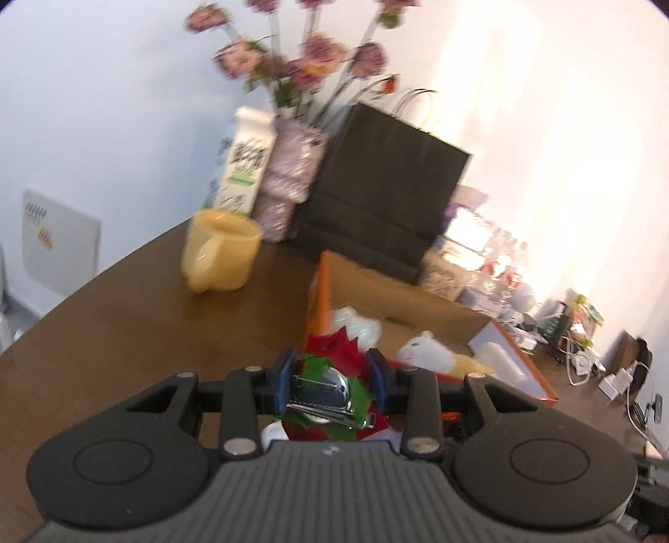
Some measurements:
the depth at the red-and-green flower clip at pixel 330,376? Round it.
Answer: Estimated at 0.12 m.
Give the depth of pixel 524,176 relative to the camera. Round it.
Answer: 0.67 m.
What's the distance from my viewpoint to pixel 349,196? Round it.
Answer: Depth: 0.59 m.
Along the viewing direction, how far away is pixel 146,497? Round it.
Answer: About 0.04 m from the camera.
